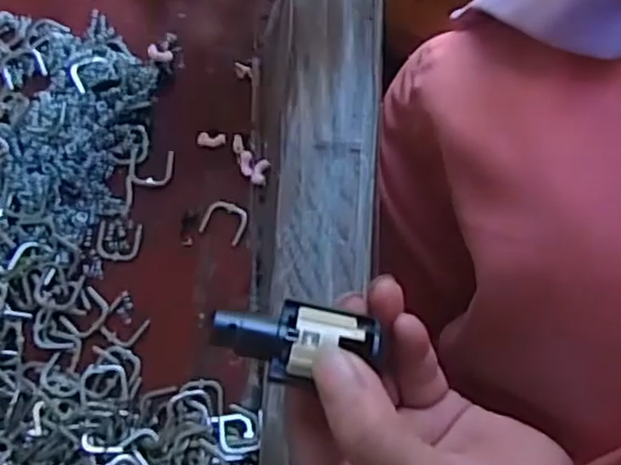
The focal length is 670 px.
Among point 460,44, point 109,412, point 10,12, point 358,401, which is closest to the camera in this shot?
point 358,401

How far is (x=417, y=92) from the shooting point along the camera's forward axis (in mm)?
394

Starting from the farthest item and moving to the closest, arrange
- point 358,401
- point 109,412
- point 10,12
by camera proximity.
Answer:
point 10,12 > point 109,412 > point 358,401

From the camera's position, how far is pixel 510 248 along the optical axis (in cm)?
30.8

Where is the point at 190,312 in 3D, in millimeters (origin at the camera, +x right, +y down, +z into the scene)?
(-51, 34, 295)

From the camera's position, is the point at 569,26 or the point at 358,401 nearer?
the point at 358,401

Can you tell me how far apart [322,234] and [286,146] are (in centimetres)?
4.2

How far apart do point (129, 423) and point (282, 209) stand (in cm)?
10.7

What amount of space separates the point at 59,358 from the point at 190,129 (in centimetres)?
11.3

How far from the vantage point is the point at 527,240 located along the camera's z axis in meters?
0.30

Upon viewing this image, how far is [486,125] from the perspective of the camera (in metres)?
0.33

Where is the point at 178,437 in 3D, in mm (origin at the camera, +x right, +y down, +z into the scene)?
(-52, 82, 278)

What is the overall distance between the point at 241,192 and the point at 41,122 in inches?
3.66

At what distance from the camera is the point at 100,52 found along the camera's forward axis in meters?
0.31

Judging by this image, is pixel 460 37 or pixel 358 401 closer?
pixel 358 401

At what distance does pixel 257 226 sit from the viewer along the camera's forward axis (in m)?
0.30

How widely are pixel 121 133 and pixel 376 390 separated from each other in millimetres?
177

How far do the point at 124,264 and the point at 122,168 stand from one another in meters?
0.04

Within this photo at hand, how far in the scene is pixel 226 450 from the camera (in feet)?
0.91

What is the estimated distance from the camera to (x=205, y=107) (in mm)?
308

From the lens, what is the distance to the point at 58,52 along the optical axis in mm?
313

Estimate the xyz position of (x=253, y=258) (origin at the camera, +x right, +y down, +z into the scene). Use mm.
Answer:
(-25, 11, 295)

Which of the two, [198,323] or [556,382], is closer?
[198,323]
